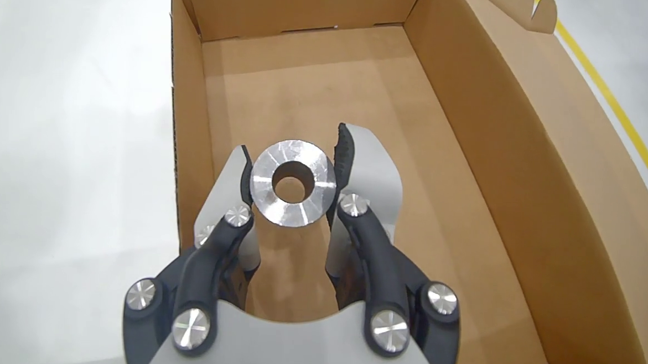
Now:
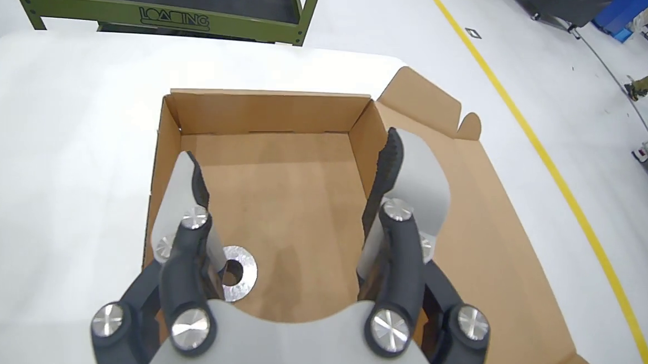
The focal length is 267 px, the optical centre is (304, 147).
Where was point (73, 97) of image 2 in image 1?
[73, 17]
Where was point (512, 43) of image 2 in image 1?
out of view
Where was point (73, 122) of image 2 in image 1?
[77, 42]
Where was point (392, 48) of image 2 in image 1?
out of view
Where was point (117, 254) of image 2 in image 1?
[147, 177]
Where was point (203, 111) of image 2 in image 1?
out of view
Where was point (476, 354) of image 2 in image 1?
on the gripper
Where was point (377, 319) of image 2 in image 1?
on the gripper
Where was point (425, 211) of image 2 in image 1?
moved
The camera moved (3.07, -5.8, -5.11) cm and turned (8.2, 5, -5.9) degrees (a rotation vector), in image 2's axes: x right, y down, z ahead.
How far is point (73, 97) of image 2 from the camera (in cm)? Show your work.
Match in image 1: (73, 17)
Lens distortion: too large to triangulate
Depth by eye: about 29.4 cm
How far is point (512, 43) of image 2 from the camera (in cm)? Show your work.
Match in image 1: out of view, so can't triangulate
Depth by eye: about 210.3 cm
